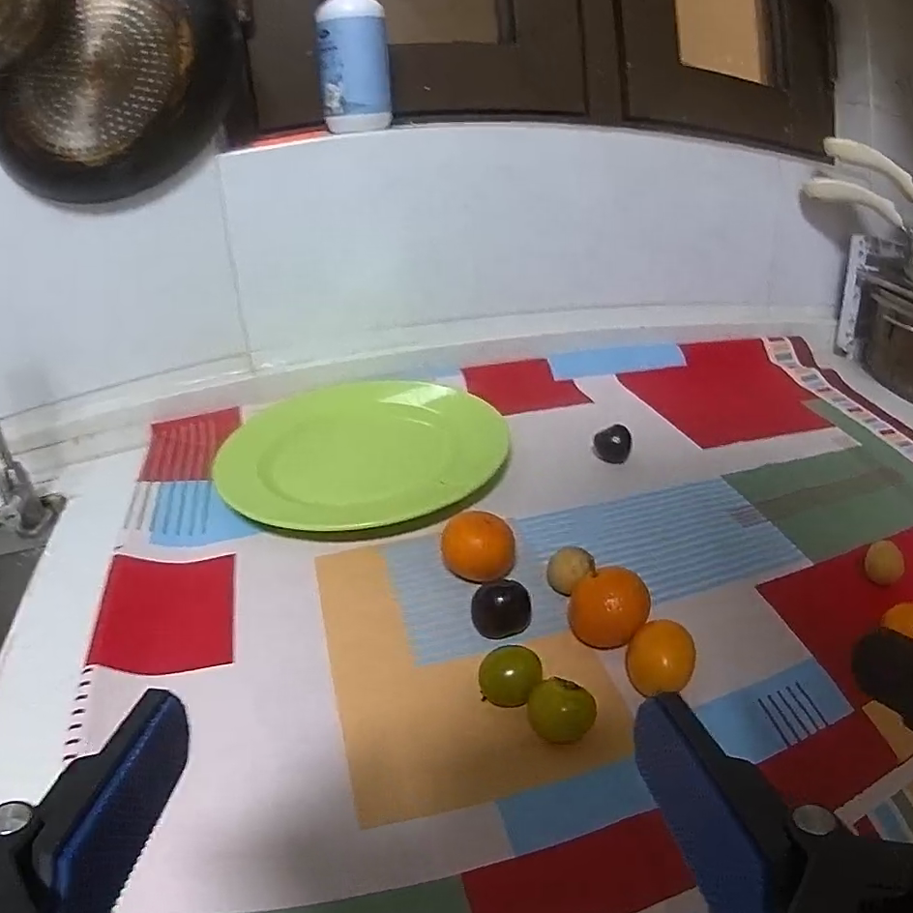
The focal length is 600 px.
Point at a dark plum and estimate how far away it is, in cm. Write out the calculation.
Pixel: (501, 609)
Opposite edges: (470, 610), (531, 610)
Span in pixels = 531 - 470 = 61 px
Real span ≈ 3.1 cm
Distance = focal length · real span / span in pixels = 600 · 3.1 / 61 = 30.5 cm
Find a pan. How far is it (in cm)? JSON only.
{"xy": [100, 71], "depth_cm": 30.3}
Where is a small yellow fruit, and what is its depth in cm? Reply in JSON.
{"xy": [571, 569], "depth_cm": 30.5}
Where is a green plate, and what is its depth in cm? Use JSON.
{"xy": [361, 455], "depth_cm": 45.1}
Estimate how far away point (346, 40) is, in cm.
36.9
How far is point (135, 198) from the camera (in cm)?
40.9
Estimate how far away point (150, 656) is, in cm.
29.8
